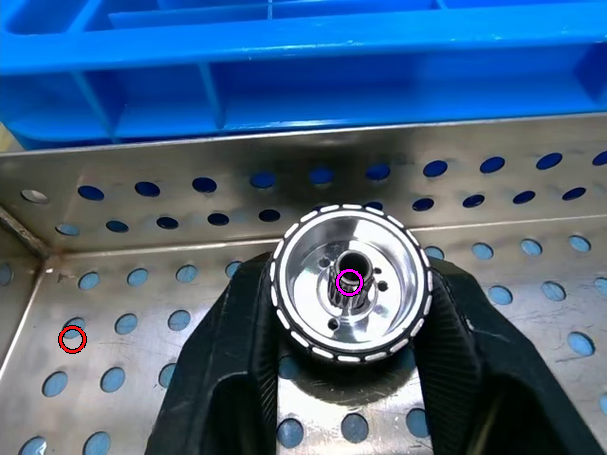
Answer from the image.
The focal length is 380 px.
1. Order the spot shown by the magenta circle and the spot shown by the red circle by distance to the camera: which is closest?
spot shown by the magenta circle
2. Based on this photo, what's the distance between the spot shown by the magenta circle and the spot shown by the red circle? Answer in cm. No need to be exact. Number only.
8
